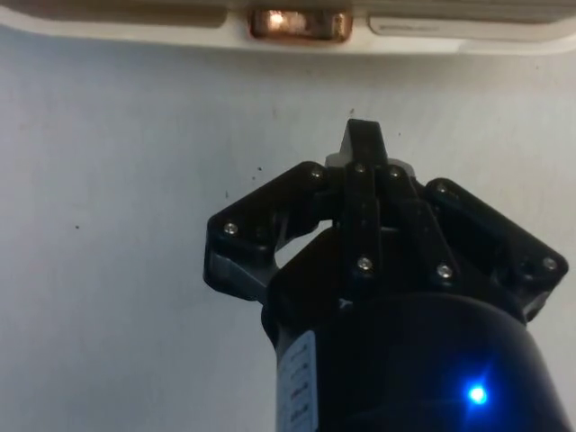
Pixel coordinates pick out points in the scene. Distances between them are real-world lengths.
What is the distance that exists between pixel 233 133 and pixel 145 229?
102 mm

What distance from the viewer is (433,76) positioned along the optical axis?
0.387 m

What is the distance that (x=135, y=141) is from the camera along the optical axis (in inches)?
15.75

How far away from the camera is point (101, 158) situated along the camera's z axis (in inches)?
15.89

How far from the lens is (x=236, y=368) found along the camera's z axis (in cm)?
46.2

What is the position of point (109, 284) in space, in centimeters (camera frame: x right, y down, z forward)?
(-14.3, 4.7, 43.6)

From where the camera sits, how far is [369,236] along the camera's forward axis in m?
0.147

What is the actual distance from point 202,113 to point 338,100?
0.321 feet

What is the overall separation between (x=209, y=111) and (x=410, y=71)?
0.145m

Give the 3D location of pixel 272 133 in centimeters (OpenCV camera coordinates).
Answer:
(-1.3, -6.7, 39.9)

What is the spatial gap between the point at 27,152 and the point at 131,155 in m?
0.075

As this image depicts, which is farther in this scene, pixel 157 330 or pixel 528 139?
pixel 157 330

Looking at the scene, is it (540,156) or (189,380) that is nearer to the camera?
(540,156)

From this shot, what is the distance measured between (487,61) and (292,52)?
135 millimetres

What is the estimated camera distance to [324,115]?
0.395 meters

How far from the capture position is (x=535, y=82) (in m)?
0.389

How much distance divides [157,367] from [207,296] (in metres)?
0.079

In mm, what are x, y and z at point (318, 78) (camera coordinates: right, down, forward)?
(20, -104, 387)

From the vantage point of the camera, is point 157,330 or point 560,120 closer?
point 560,120

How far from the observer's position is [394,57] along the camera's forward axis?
0.383m

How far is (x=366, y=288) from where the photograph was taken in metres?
0.135
